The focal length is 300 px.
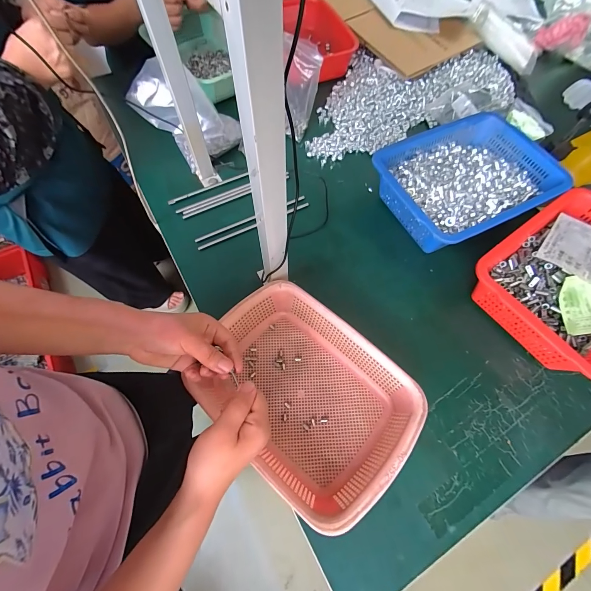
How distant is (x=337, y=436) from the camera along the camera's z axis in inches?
17.72

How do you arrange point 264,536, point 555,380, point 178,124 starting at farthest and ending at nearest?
point 264,536, point 178,124, point 555,380

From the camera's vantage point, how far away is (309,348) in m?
0.506

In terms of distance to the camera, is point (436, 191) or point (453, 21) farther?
point (453, 21)

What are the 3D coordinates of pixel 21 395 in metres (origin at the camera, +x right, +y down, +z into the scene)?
(-0.233, 0.085, 0.256)

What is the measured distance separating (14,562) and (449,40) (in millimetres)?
1233

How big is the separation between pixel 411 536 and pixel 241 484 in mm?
896

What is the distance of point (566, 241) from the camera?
1.691 feet

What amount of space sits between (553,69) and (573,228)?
0.719 m

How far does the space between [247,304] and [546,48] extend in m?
1.207

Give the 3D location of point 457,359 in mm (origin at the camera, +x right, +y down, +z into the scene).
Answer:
(272, 109, 512)

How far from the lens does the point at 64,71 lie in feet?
1.665

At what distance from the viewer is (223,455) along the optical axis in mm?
256

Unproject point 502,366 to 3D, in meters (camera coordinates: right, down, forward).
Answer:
(0.345, 0.118, 0.506)

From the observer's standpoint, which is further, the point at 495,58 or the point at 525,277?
the point at 495,58

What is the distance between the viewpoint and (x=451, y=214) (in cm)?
55.1

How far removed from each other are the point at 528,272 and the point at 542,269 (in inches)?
0.88

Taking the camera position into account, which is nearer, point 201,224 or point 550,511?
point 201,224

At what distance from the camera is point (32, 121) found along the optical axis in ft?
1.614

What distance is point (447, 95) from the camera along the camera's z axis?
2.507ft

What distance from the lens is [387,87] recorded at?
2.571 feet

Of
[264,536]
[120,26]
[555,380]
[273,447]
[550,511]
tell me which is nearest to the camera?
[273,447]

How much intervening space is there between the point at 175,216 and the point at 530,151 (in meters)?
0.739
